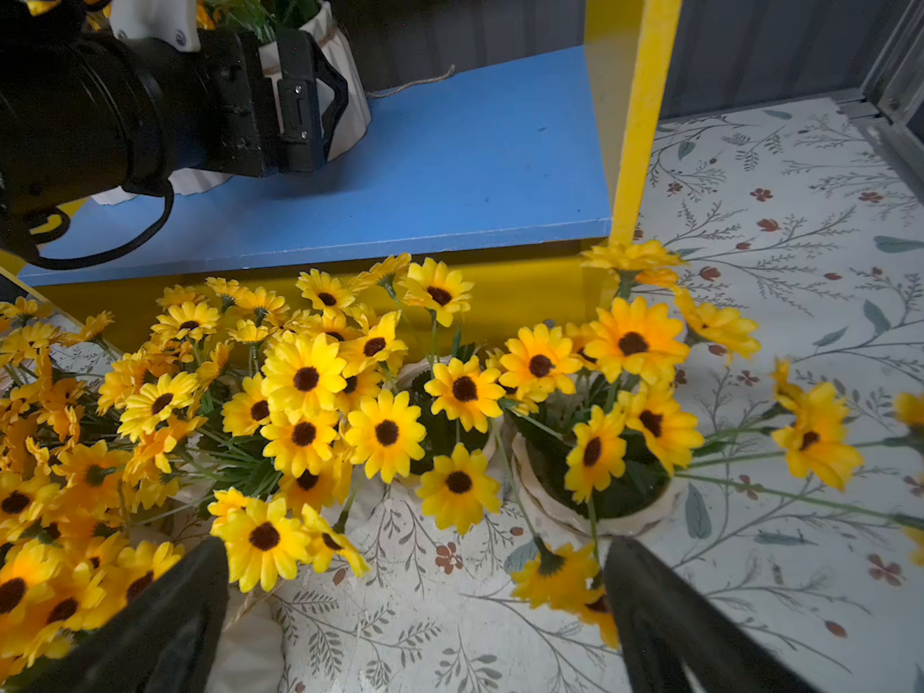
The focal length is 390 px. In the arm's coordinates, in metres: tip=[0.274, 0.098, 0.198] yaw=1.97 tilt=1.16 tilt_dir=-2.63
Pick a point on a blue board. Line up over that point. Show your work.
Blue board: at (472, 167)
Where the gripper would land: (502, 633)
Gap right in the image ≈ 0.024 m (measured parallel to the ground, though from here the point appears left of the landing spot)
Gap up in the image ≈ 0.231 m
Image right, in the arm's axes = (cos(yaw), sin(yaw)) = (cos(1.97), sin(1.97)) = (-0.389, 0.921)
Image up, in the arm's axes = (-sin(yaw), cos(yaw)) = (-0.921, -0.389)
Move = gap right · image right + gap up · image up = 0.024 · (-0.389, 0.921) + 0.231 · (-0.921, -0.389) = (-0.222, -0.068) m
Goal = tip + move = (0.274, 0.098) + (-0.222, -0.068) = (0.052, 0.030) m
Distance to move = √((-0.222)² + (-0.068)²) = 0.232 m
Lined up already (within 0.02 m)? 0.232 ≥ 0.02, so no
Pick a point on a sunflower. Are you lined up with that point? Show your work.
Sunflower: at (264, 537)
Where the gripper would land: (502, 633)
Gap right in the image ≈ -0.083 m
Gap up in the image ≈ 0.022 m
Image right, in the arm's axes = (cos(yaw), sin(yaw)) = (cos(1.97), sin(1.97)) = (-0.389, 0.921)
Image up, in the arm's axes = (-sin(yaw), cos(yaw)) = (-0.921, -0.389)
Move = gap right · image right + gap up · image up = -0.083 · (-0.389, 0.921) + 0.022 · (-0.921, -0.389) = (0.012, -0.085) m
Goal = tip + move = (0.274, 0.098) + (0.012, -0.085) = (0.286, 0.013) m
Distance to move = √(0.012² + (-0.085)²) = 0.086 m
Lined up (within 0.02 m)? 0.086 ≥ 0.02, so no
